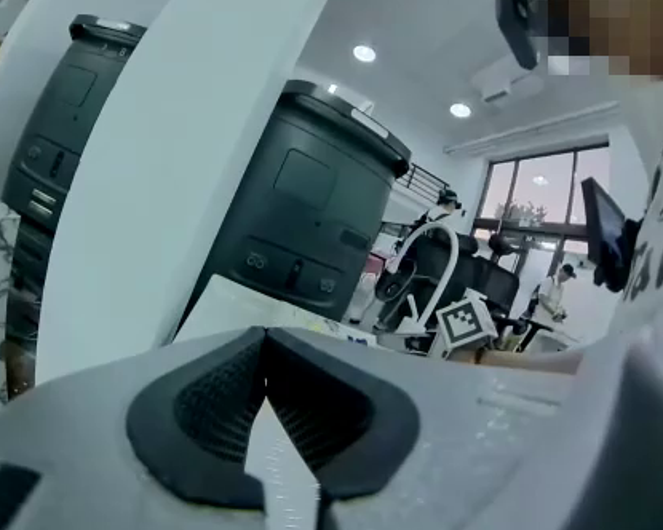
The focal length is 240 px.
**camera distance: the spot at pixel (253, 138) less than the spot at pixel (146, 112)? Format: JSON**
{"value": false}

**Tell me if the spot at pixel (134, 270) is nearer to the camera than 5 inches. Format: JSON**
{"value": false}

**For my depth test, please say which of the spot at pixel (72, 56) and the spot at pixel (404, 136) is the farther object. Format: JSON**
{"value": "spot at pixel (404, 136)"}

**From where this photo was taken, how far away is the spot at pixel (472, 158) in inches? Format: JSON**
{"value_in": 273.4}

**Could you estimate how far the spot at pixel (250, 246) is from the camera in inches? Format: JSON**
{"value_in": 23.4}

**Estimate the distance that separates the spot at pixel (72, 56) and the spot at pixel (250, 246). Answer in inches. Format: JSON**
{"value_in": 34.2}

